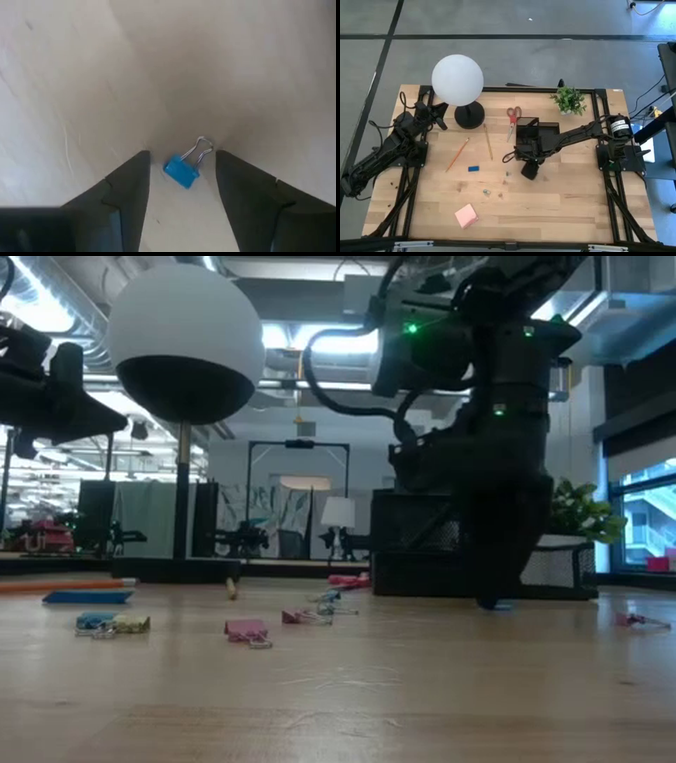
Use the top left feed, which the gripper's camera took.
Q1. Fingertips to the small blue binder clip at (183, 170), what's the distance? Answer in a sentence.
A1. The Euclidean distance from the gripper fingertips to the small blue binder clip at (183, 170) is 1.1cm.

